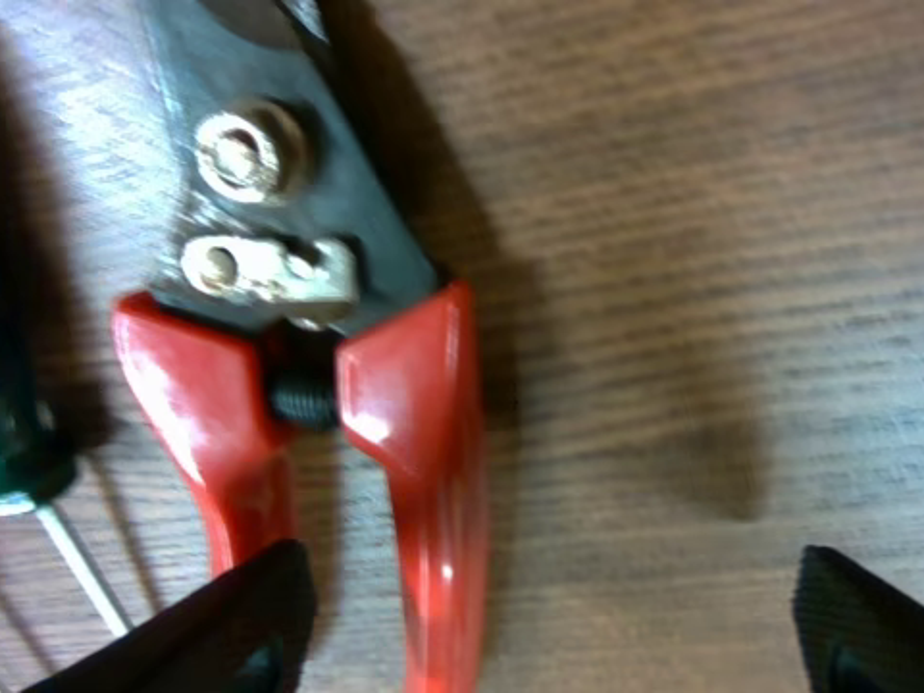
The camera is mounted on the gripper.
Camera distance of the snips at <360, 403>?
A. 87 millimeters B. 44 millimeters
A
If I want the fingers aimed exactly at the snips at <360, 403>, how do I shift them without going forward?
A. right by 27 millimeters, up by 27 millimeters B. left by 27 millimeters, down by 27 millimeters C. right by 27 millimeters, down by 27 millimeters D. left by 27 millimeters, up by 27 millimeters
D
